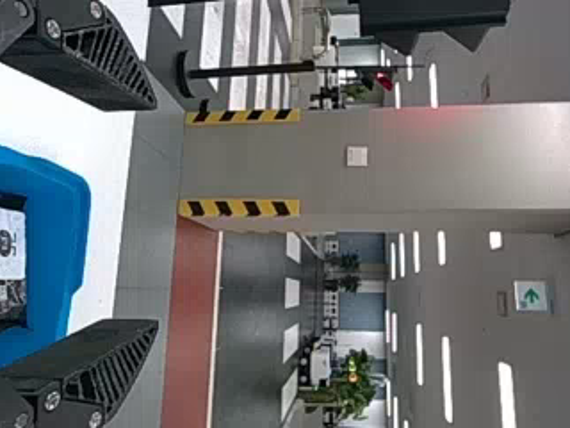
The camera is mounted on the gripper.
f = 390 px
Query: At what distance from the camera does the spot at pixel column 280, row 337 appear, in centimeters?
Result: 639.0
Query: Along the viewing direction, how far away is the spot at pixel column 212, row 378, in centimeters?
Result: 331.1
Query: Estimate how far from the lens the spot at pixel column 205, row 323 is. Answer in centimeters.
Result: 316.5
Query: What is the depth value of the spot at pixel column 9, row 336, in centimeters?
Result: 39.3
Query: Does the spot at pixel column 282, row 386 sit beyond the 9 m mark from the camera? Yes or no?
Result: no
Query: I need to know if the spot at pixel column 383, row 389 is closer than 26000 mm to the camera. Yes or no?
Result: yes
